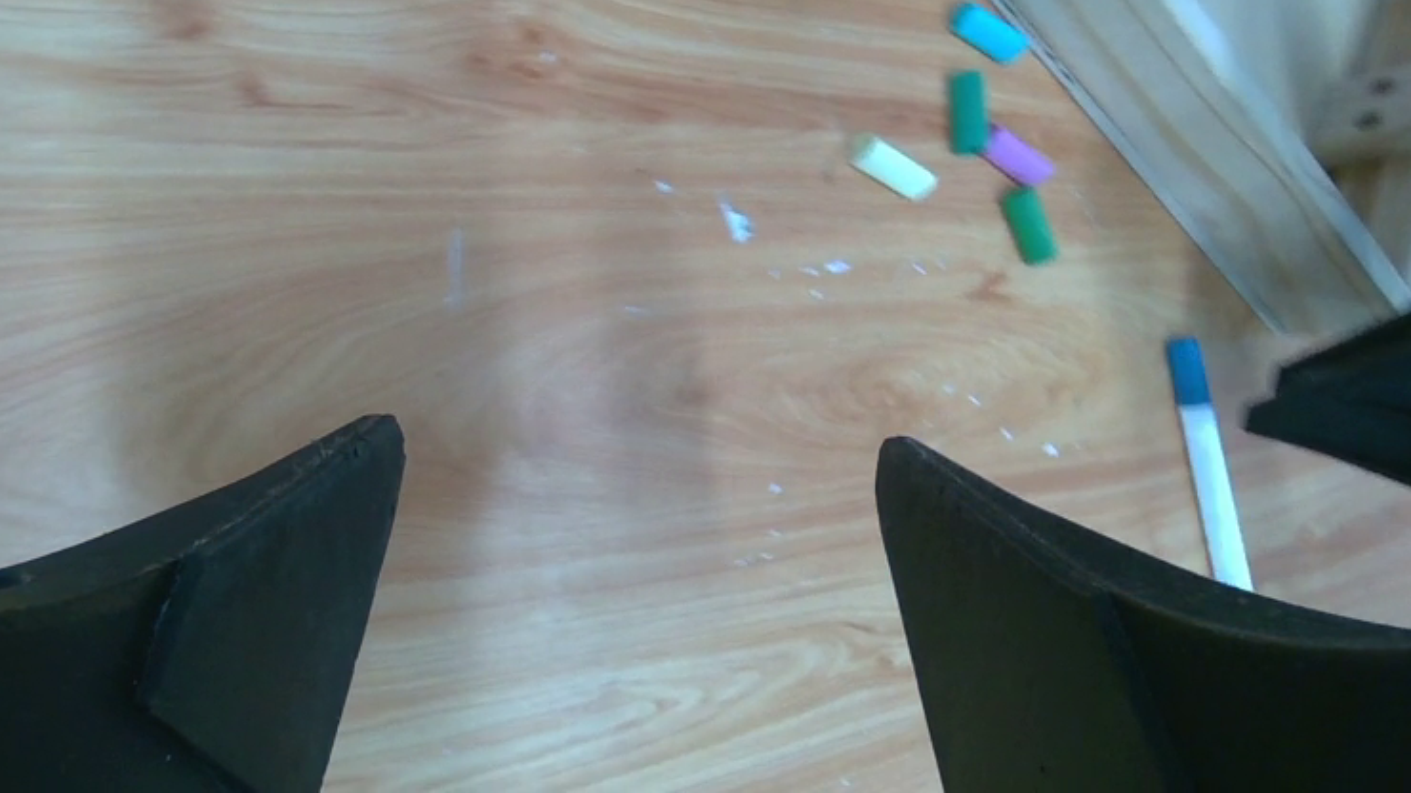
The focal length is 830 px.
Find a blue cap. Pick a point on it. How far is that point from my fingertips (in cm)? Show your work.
Where the fingertips would meet: at (636, 447), depth ≈ 14.9 cm
Blue cap: at (1188, 382), depth ≈ 35.6 cm
Forward = object depth - fingertip depth = 35.6 - 14.9 = 20.7 cm
Right of the fingertips ≈ 24.0 cm
Down from the fingertips ≈ -0.2 cm
Straight-line distance = √(forward² + right² + down²) = √(20.7² + 24.0² + (-0.2)²) = 31.7 cm
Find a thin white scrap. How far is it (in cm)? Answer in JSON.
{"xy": [740, 229], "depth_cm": 26.6}
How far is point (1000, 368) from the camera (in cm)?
31.5
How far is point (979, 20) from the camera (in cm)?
30.8
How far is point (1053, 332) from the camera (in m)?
0.329
